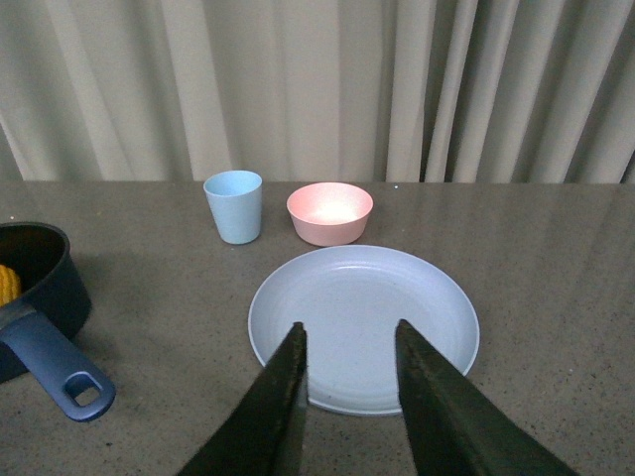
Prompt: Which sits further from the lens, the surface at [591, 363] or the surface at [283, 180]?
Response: the surface at [283, 180]

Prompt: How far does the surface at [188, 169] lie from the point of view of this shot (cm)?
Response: 76.5 cm

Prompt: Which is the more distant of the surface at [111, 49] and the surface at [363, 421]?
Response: the surface at [111, 49]

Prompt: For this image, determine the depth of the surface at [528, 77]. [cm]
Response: 60.1 cm

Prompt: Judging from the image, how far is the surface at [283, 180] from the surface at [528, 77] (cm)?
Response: 43.8 cm

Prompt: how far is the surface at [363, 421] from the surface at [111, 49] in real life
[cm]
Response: 64.4 cm

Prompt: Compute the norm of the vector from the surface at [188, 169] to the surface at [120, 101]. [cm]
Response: 16.3 cm

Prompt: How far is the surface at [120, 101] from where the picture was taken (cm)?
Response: 66.0 cm

